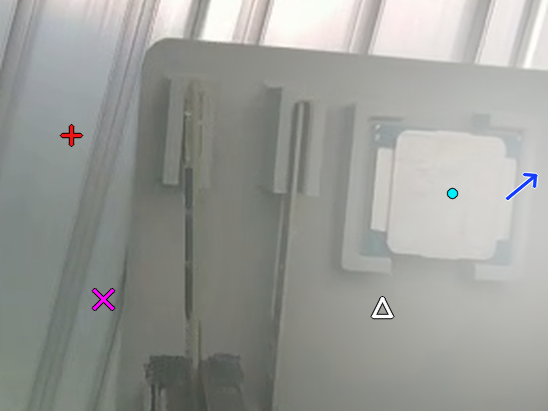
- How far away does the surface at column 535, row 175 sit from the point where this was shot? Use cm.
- 28.9 cm.
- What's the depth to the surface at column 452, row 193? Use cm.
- 26.9 cm.
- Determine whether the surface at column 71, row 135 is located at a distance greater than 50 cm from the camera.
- No.
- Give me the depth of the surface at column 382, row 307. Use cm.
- 28.3 cm.
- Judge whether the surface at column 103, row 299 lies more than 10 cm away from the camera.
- Yes.
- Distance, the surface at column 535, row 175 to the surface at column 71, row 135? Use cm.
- 17.0 cm.
